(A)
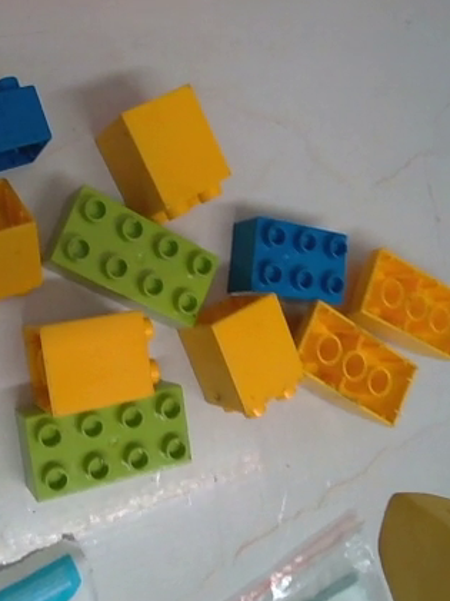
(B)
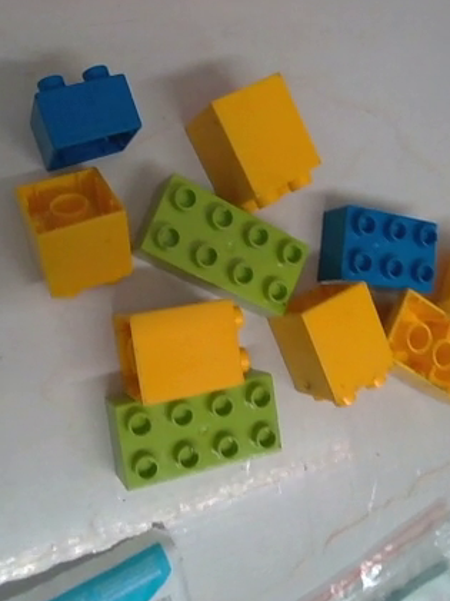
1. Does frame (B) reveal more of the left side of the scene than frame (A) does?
yes
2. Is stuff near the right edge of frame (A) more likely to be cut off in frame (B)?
yes
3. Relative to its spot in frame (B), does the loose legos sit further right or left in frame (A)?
left
